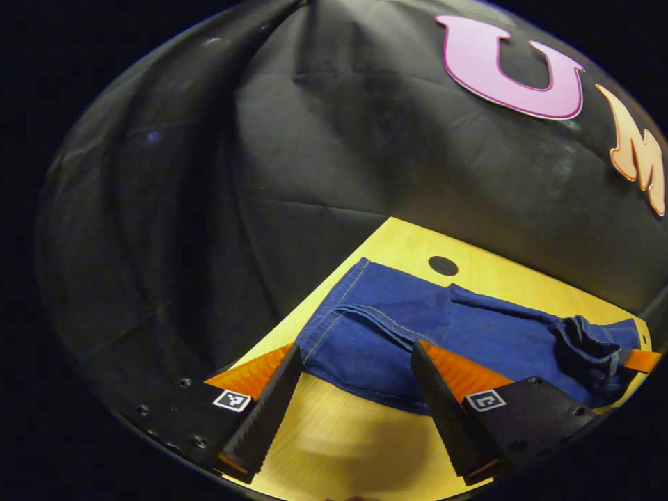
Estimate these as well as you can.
Pixel (410, 291) to pixel (244, 141), how far (cm)? Digits only. 45.7
What distance is pixel (244, 141) from the camera at (cm)? Digits only. 39.9
is the camera less than 20 cm away from pixel (495, 172)
(Y/N) N
Pixel (361, 332) or pixel (203, 123), which one's closer? pixel (361, 332)
Range to pixel (410, 291) (cm)? Digits only. 25.3
Is pixel (211, 310) in front of pixel (290, 326), as seen from the camera? (Y/N) N
Taking depth into account, what's the distance between pixel (361, 332) and pixel (203, 123) (cm)? Digits only. 45.9
How distant is pixel (495, 172) from pixel (211, 310) (cm)? Digits only. 67.5
